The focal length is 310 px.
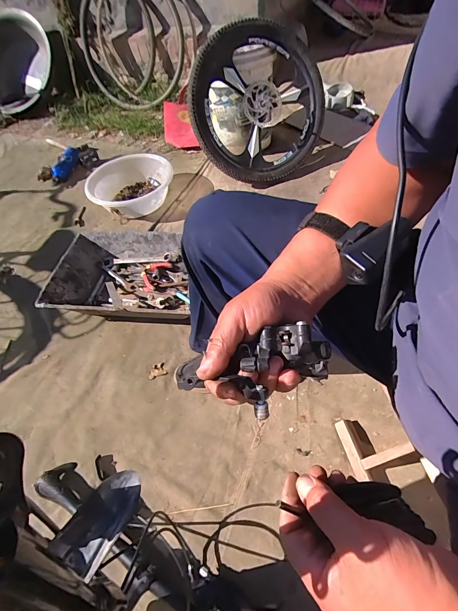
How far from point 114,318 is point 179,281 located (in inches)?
8.90

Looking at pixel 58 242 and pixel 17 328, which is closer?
pixel 17 328

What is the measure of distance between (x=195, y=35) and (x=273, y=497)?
1812mm

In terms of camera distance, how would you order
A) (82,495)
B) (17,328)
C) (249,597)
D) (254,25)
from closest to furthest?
(249,597) → (82,495) → (17,328) → (254,25)

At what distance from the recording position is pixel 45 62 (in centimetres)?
208.2

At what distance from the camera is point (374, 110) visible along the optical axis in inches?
55.83

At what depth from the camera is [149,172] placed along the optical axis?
131.2 cm

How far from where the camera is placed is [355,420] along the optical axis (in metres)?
0.694

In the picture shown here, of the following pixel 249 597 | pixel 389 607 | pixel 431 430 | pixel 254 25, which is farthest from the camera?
pixel 254 25

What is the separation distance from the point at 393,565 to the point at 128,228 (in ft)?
4.010

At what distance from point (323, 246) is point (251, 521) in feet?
1.866

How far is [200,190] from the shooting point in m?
1.291

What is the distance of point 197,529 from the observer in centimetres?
60.5

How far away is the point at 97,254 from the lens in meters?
1.017

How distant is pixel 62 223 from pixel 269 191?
84.1 cm

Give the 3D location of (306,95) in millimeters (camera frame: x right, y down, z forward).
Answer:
(289, -776, 1139)

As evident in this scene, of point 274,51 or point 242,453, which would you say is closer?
point 242,453

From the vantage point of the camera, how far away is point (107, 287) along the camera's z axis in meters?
0.955

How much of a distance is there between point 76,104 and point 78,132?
0.194 m

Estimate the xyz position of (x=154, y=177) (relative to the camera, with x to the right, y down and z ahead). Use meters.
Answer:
(-0.323, -0.557, 1.338)

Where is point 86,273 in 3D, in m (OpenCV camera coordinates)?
(-0.448, -0.100, 0.968)

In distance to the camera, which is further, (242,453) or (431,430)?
(242,453)

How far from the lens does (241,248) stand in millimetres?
362
